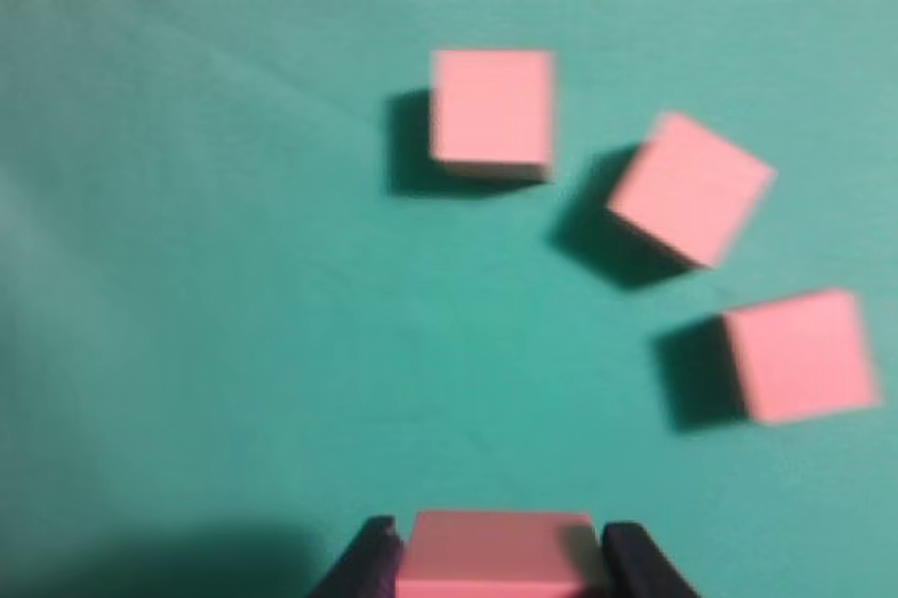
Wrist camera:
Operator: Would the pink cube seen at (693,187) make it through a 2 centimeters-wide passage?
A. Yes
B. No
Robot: B
